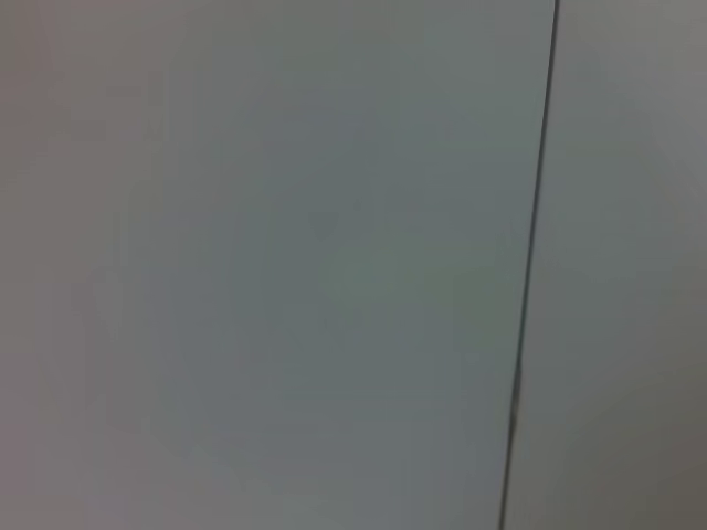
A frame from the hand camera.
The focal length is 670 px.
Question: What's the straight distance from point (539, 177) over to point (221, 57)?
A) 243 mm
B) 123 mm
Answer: A

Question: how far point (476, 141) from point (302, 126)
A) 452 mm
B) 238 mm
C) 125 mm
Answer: C

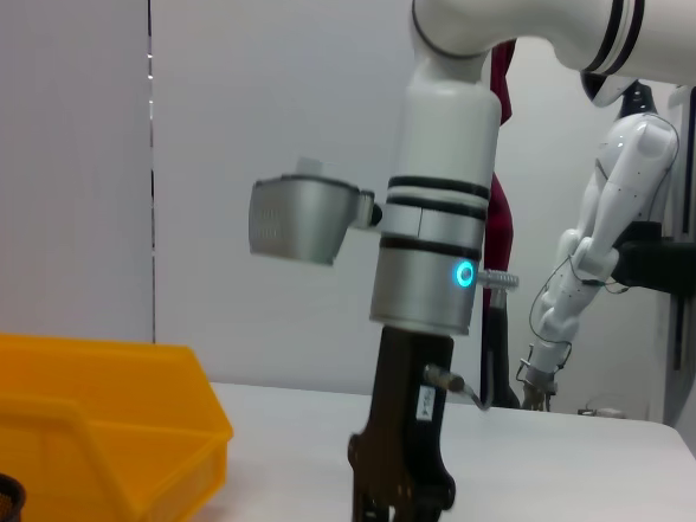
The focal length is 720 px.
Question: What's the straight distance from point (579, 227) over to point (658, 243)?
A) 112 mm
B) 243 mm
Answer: B

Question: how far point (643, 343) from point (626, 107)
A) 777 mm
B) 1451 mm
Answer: A

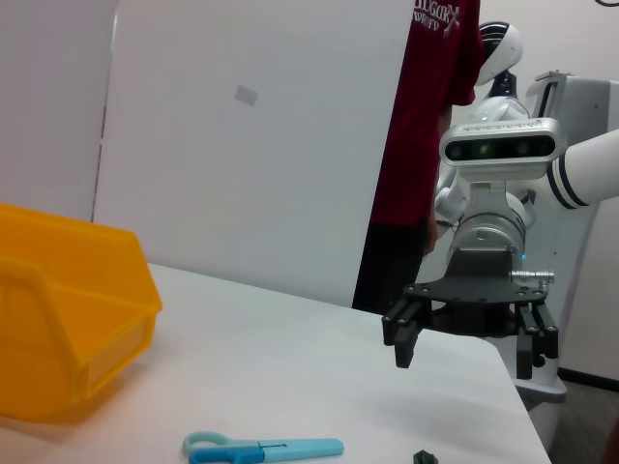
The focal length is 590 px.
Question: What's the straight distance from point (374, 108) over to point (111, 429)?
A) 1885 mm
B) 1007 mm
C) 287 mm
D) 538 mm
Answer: D

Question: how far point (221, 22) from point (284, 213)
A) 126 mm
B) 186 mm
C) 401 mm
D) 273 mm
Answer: D

